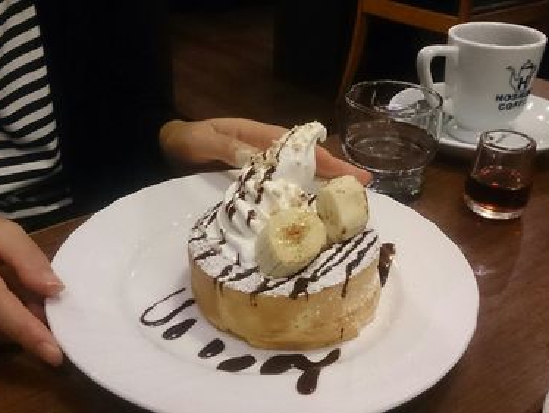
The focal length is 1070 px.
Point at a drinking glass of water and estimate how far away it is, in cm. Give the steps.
Pixel: (392, 134)
Opposite edges: (382, 81), (405, 200)
Size in pixels = √((405 − 382)² + (200 − 81)²) = 121 px
Real size ≈ 9.4 cm
Distance from the camera = focal length × real size ÷ size in pixels = 1070 × 9.4 ÷ 121 = 83.1 cm
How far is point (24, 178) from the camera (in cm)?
85.9
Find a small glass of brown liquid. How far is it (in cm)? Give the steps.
Pixel: (501, 175)
Opposite edges: (489, 218), (513, 131)
Size in pixels = √((513 − 489)² + (218 − 131)²) = 90 px
Real size ≈ 6.7 cm
Distance from the camera = focal length × real size ÷ size in pixels = 1070 × 6.7 ÷ 90 = 79.7 cm
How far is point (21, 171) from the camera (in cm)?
85.7
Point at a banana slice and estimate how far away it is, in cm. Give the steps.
Pixel: (289, 241)
Opposite edges: (260, 269), (316, 216)
Size in pixels = √((316 − 260)² + (269 − 216)²) = 77 px
Real size ≈ 4.7 cm
Distance from the camera = focal length × real size ÷ size in pixels = 1070 × 4.7 ÷ 77 = 65.3 cm
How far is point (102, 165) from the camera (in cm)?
94.3
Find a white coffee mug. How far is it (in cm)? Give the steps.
Pixel: (485, 72)
Opposite edges: (445, 102), (540, 33)
Size in pixels = √((540 − 445)² + (102 − 33)²) = 117 px
Real size ≈ 9.6 cm
Distance from the camera = focal length × real size ÷ size in pixels = 1070 × 9.6 ÷ 117 = 87.8 cm
